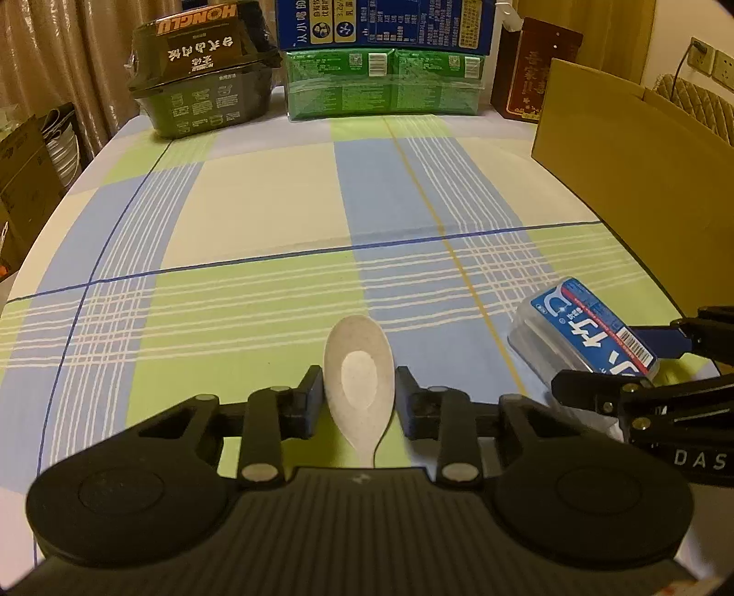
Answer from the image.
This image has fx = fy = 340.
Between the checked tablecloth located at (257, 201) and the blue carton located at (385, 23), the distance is 27.3 cm.
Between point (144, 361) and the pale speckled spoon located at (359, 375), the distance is 12.7 cm.
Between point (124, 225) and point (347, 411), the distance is 26.4 cm.
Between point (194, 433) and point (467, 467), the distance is 6.3 cm.
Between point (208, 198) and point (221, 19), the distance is 23.1 cm.
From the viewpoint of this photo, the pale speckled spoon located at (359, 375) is 15.6 cm away.
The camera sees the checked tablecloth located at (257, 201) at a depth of 27.2 cm.
